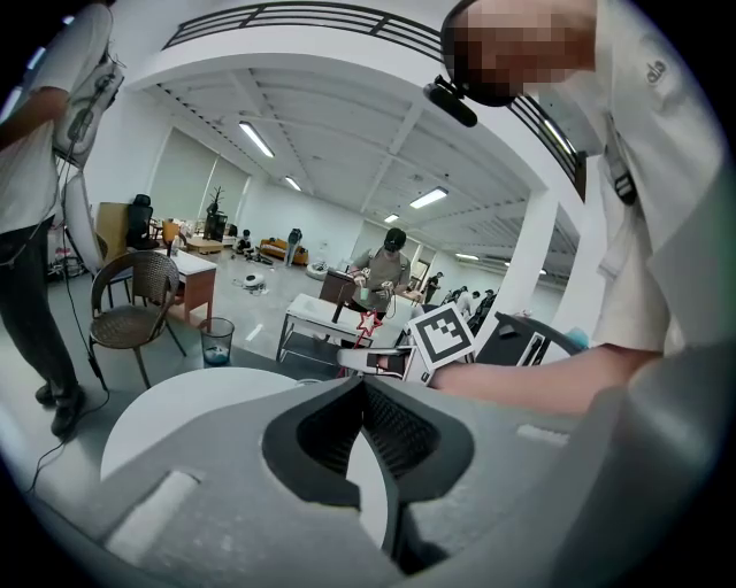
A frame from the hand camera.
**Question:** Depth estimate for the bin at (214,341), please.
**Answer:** 92 cm

